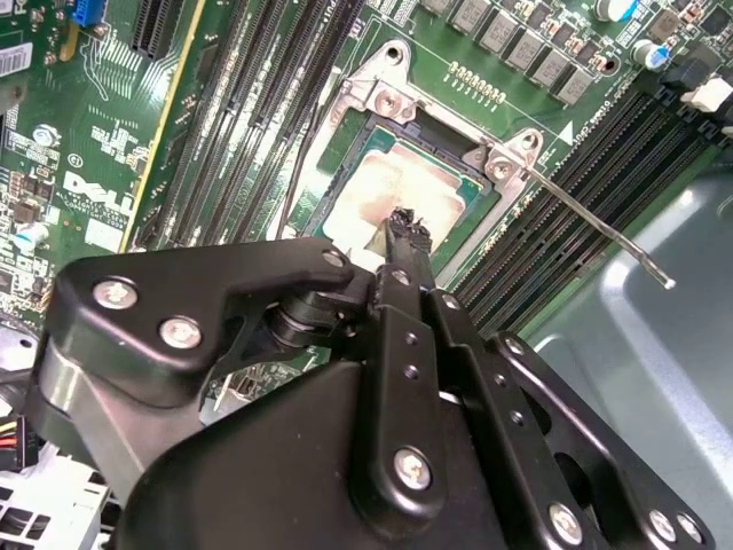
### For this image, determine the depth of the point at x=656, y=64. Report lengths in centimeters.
Roughly 13.6 centimeters.

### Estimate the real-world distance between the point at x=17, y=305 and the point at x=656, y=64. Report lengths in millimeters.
About 266 millimeters, straight-line.

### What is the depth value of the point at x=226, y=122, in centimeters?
15.3 centimeters or so.

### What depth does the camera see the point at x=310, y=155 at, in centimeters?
Close to 16.1 centimeters.

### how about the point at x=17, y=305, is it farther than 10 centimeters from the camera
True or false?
true

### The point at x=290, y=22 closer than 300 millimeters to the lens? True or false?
true

